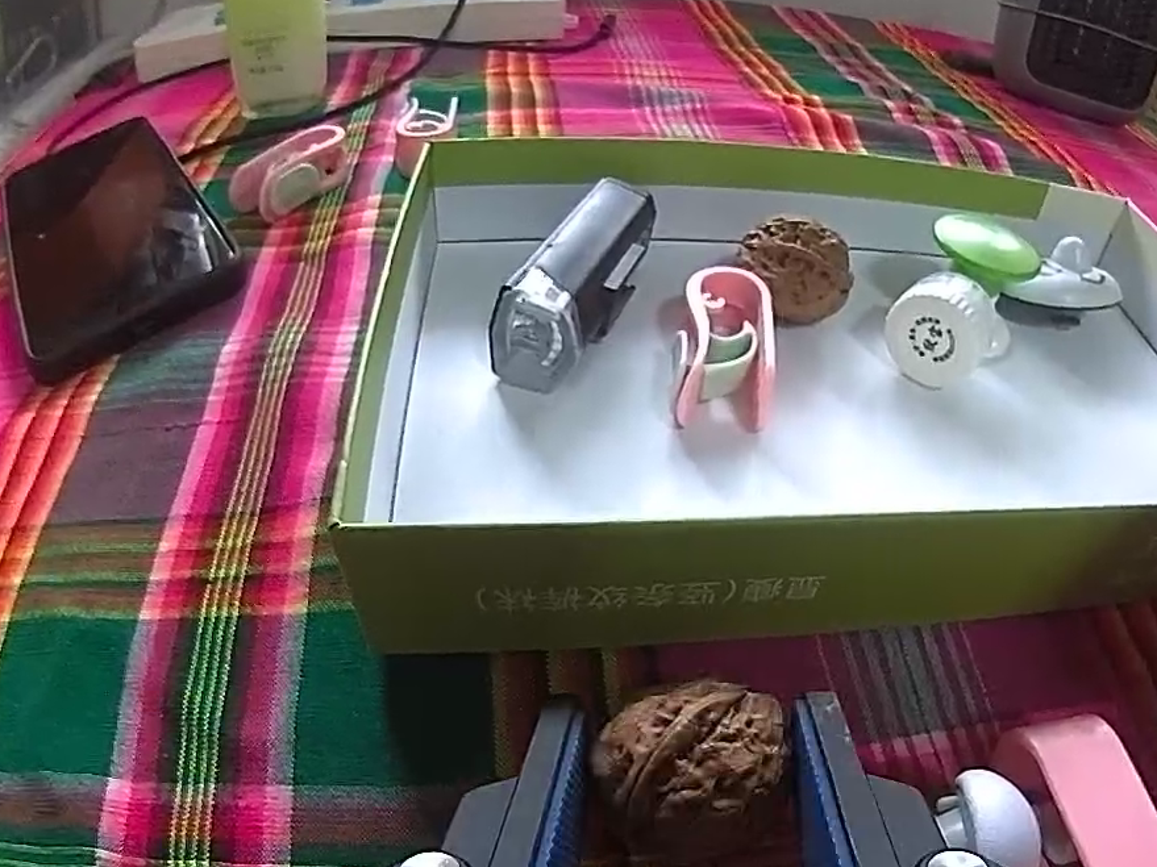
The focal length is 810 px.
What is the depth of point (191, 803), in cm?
11.8
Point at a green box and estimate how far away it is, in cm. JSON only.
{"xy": [1137, 451], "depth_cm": 20.7}
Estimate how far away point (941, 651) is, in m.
0.16
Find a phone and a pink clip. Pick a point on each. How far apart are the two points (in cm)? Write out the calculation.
Phone: pixel (113, 244), depth ≈ 20.6 cm
Pink clip: pixel (728, 355), depth ≈ 19.3 cm
Gap in the image plane ≈ 20.4 cm
Depth gap = 20.6 - 19.3 = 1.3 cm
Distance = √(gap in the image plane² + depth gap²) = √(20.4² + 1.3²) = 20.4 cm
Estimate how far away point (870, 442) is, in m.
0.19
